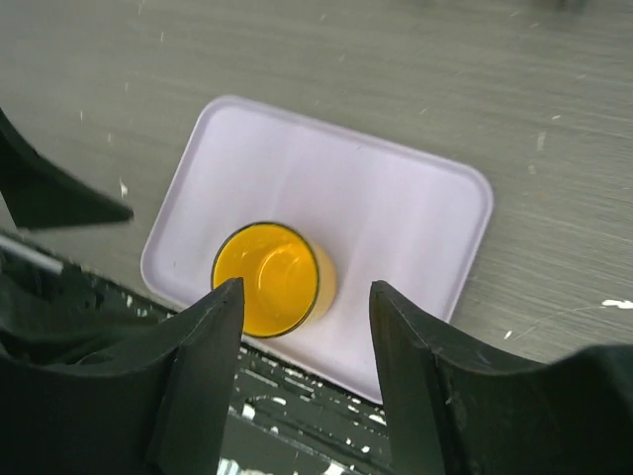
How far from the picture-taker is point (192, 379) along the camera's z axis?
86 millimetres

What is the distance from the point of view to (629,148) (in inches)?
12.58

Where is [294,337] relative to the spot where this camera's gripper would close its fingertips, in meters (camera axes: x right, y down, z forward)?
(-0.014, 0.073, 0.220)

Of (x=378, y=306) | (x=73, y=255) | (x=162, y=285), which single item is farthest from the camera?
(x=73, y=255)

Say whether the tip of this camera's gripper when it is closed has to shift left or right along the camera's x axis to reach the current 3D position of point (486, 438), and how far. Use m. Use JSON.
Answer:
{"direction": "right", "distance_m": 0.028}

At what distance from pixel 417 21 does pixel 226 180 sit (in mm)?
249

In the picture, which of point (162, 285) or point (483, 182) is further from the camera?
point (162, 285)

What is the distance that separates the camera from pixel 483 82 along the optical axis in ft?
1.172

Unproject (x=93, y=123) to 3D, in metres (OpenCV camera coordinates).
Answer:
(-0.266, -0.145, 0.470)

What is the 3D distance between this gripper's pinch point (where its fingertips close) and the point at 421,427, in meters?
0.078

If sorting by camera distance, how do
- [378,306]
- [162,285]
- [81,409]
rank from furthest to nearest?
[162,285]
[378,306]
[81,409]

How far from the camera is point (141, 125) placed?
0.450 m

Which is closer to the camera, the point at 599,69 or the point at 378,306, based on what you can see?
the point at 378,306

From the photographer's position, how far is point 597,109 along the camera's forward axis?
1.082 feet

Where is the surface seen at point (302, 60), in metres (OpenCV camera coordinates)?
(-0.010, -0.191, 0.408)

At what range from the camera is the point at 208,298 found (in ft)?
0.397

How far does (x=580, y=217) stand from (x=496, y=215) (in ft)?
0.215

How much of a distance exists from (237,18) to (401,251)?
0.320 meters

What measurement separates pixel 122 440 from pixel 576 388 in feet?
0.203

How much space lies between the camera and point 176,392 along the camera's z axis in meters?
0.076

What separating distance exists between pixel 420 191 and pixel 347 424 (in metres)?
0.221

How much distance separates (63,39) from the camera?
0.500 meters

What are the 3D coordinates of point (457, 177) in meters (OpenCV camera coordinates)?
(0.132, -0.058, 0.351)

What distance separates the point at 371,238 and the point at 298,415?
177 mm

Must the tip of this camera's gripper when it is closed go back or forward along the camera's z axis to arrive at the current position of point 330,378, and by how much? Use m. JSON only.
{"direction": "forward", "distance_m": 0.199}

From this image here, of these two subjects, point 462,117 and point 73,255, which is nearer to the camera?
point 462,117

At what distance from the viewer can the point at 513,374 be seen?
43mm
